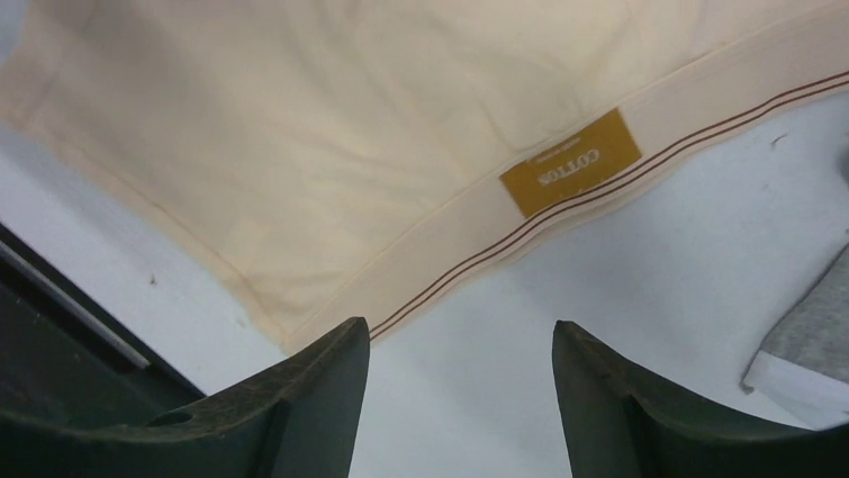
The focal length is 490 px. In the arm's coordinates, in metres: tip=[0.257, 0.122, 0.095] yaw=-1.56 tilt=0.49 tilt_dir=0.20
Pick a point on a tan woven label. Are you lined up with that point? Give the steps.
Tan woven label: pixel (569, 163)
Where the gripper would land: (480, 237)
Gap right in the image ~ 0.038 m
Gap up in the image ~ 0.036 m
Image right, in the arm's axes = (cos(yaw), sin(yaw)) = (cos(-1.56), sin(-1.56)) = (0.011, -1.000)
Image up, in the arm's axes = (-sin(yaw), cos(yaw)) = (1.000, 0.011)
Move = gap right * image right + gap up * image up = 0.038 * (0.011, -1.000) + 0.036 * (1.000, 0.011) = (0.036, -0.038) m
Goal = tip + move = (0.257, 0.122) + (0.036, -0.038) = (0.293, 0.084) m
Distance to move = sqrt(0.036**2 + (-0.038)**2) = 0.052 m
Lined up (within 0.02 m)? 0.052 >= 0.02, so no
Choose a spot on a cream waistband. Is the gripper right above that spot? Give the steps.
Cream waistband: pixel (760, 95)
Where the gripper would land: (480, 237)
Gap right in the image ~ 0.113 m
Gap up in the image ~ 0.065 m
Image right, in the arm's axes = (cos(yaw), sin(yaw)) = (cos(-1.56), sin(-1.56)) = (0.011, -1.000)
Image up, in the arm's axes = (-sin(yaw), cos(yaw)) = (1.000, 0.011)
Move = gap right * image right + gap up * image up = 0.113 * (0.011, -1.000) + 0.065 * (1.000, 0.011) = (0.066, -0.112) m
Goal = tip + move = (0.257, 0.122) + (0.066, -0.112) = (0.323, 0.010) m
Distance to move = sqrt(0.066**2 + (-0.112)**2) = 0.130 m
Lined up (within 0.02 m)? 0.130 >= 0.02, so no
